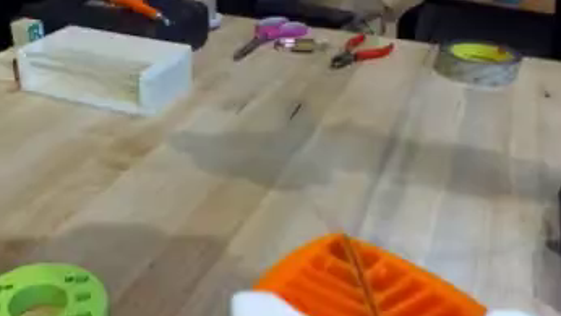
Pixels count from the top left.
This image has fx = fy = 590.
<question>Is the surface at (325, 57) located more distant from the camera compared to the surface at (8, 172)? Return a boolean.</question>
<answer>true</answer>
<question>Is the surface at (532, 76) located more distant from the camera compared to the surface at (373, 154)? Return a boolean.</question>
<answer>true</answer>
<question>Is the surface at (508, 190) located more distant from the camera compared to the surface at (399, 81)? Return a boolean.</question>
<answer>false</answer>
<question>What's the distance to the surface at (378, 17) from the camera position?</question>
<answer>2224 mm, roughly.</answer>
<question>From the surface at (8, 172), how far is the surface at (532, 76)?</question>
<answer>Around 682 mm.</answer>
